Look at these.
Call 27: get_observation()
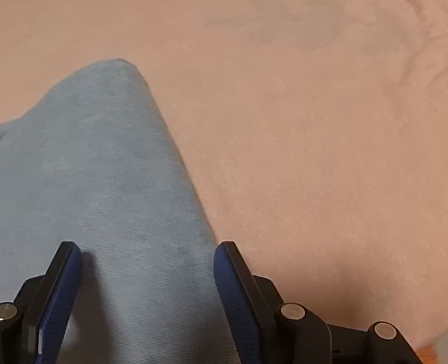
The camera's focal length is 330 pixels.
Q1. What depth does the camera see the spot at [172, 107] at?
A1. 7.6 inches

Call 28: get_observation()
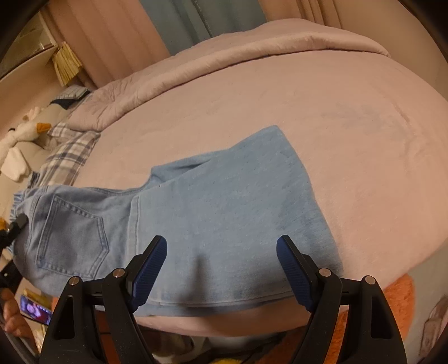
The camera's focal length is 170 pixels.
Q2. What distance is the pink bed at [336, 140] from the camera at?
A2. 7.4 inches

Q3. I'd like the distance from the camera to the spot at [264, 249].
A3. 5.4 inches

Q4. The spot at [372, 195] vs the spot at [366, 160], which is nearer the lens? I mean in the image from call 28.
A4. The spot at [372, 195]

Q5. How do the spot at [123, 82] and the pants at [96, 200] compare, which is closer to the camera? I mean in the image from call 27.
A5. The pants at [96, 200]

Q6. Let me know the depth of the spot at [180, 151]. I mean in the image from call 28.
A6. 11.7 inches

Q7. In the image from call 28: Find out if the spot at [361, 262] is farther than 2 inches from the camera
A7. Yes

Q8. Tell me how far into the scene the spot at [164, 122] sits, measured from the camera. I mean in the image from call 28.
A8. 16.3 inches

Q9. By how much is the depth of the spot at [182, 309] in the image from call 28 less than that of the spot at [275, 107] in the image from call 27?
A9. 1.8 inches

